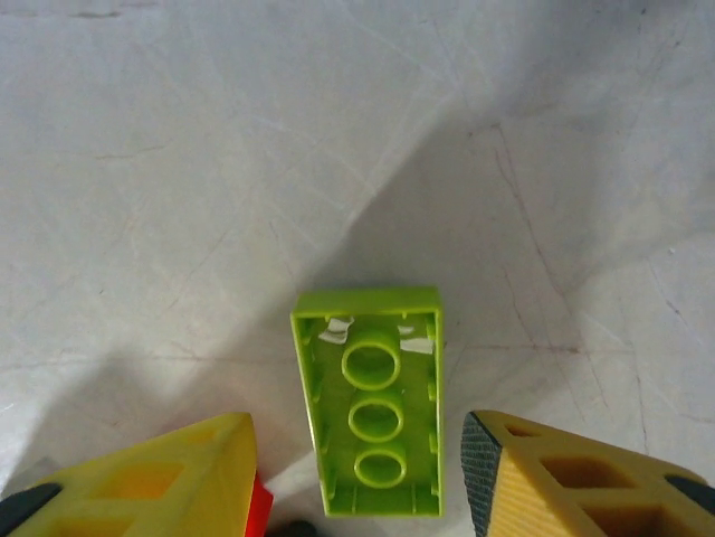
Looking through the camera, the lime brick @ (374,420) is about 10.6 cm away.
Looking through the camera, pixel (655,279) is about 9.7 cm away.
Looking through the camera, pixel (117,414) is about 12.8 cm away.
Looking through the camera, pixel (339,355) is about 9.9 cm away.
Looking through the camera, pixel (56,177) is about 9.9 cm away.
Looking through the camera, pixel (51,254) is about 10.7 cm away.
